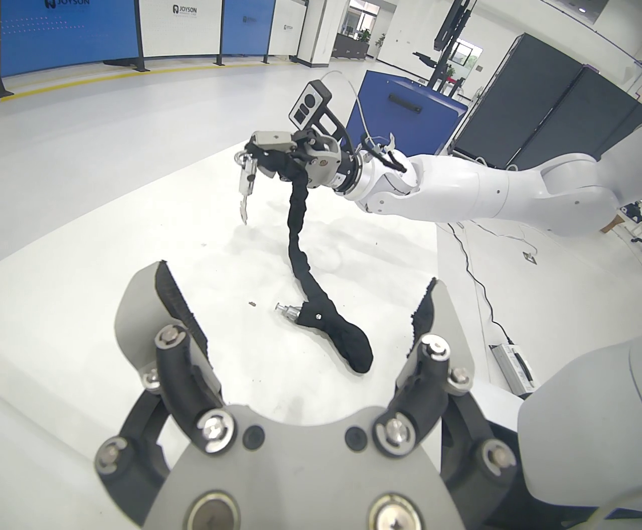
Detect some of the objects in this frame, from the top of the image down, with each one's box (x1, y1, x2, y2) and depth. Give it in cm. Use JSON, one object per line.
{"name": "blue partition panel", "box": [221, 0, 275, 55], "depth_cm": 348.1}
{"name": "white partition panel", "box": [140, 0, 222, 57], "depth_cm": 257.7}
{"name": "white partition panel", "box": [268, 0, 306, 55], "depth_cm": 407.3}
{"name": "blue metal cabinet", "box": [347, 71, 467, 156], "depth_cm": 93.7}
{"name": "white power strip", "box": [491, 344, 539, 396], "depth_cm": 109.4}

